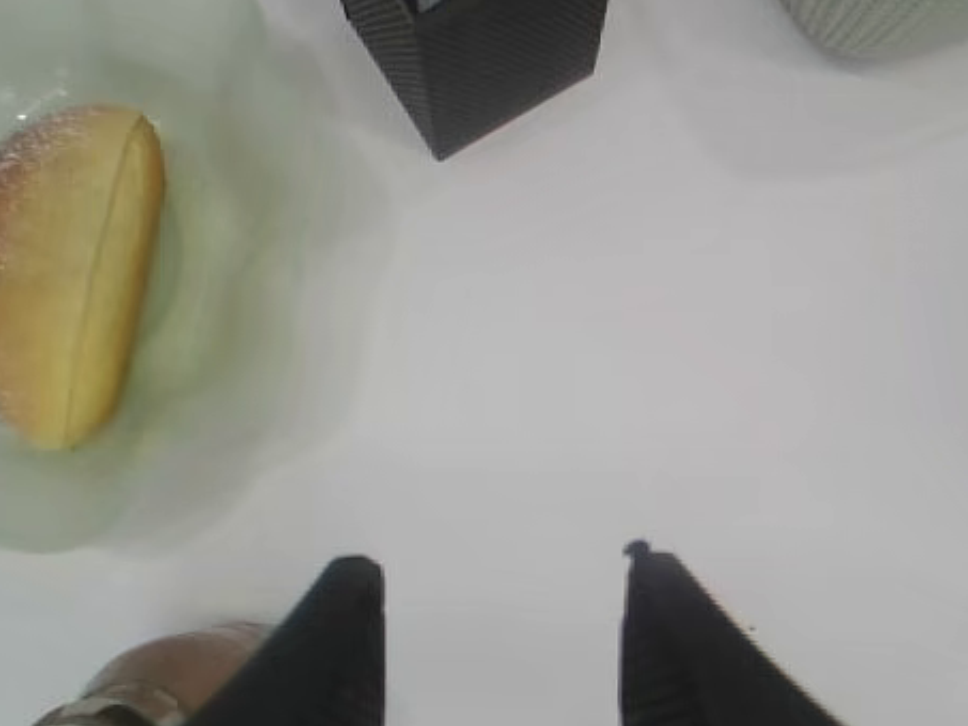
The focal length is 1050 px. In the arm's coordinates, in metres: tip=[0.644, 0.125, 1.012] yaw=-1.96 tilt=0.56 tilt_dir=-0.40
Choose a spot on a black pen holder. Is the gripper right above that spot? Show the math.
Black pen holder: pixel (473, 62)
Going straight down, the gripper lands at: (490, 579)
Gap right in the image ~ -0.007 m
Gap up in the image ~ 0.158 m
Image right, in the arm's axes = (cos(yaw), sin(yaw)) = (cos(-1.96), sin(-1.96)) = (-0.379, -0.925)
Image up, in the arm's axes = (-sin(yaw), cos(yaw)) = (0.925, -0.379)
Move = gap right * image right + gap up * image up = -0.007 * (-0.379, -0.925) + 0.158 * (0.925, -0.379) = (0.149, -0.053) m
Target = tip + move = (0.644, 0.125) + (0.149, -0.053) = (0.793, 0.072) m
Length of the move = sqrt(0.149**2 + (-0.053)**2) = 0.158 m
Lined up (within 0.02 m)? 0.158 >= 0.02, so no
